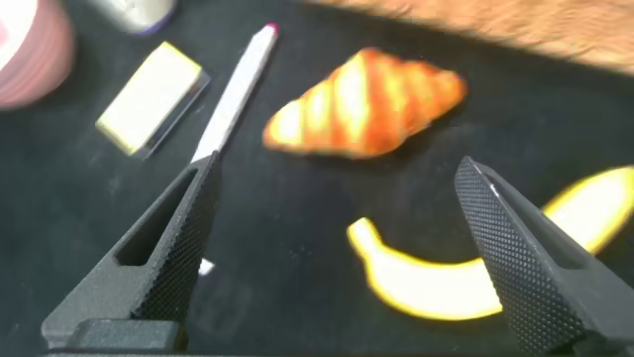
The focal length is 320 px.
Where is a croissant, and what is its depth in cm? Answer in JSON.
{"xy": [381, 97], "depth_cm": 22.9}
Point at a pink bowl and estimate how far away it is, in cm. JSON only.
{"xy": [36, 69], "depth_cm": 31.0}
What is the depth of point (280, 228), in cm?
26.8
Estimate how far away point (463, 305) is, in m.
0.202
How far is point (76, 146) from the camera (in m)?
0.338
